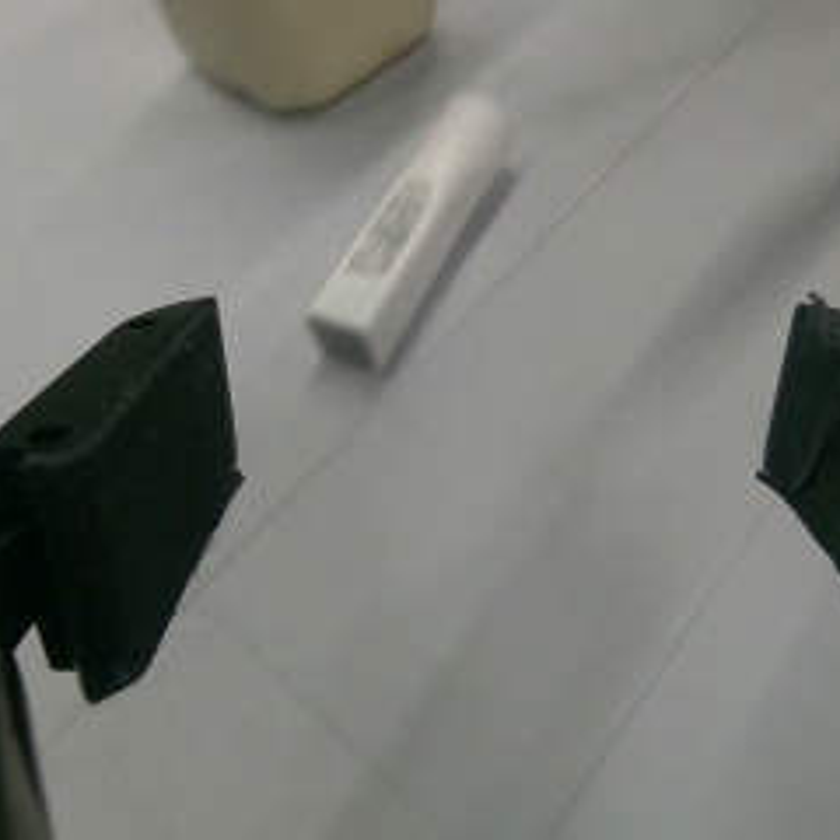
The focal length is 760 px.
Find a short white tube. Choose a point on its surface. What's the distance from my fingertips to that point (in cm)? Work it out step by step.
Where the fingertips would meet: pixel (485, 387), depth ≈ 10.8 cm
Short white tube: pixel (372, 295), depth ≈ 19.3 cm
Forward = object depth − fingertip depth = 19.3 − 10.8 = 8.5 cm
Right of the fingertips ≈ -2.5 cm
Down from the fingertips ≈ -2.7 cm
Distance = √(forward² + right² + down²) = √(8.5² + (-2.5)² + (-2.7)²) = 9.3 cm
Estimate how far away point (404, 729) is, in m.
0.157
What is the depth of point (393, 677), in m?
0.163
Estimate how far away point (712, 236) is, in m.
0.219
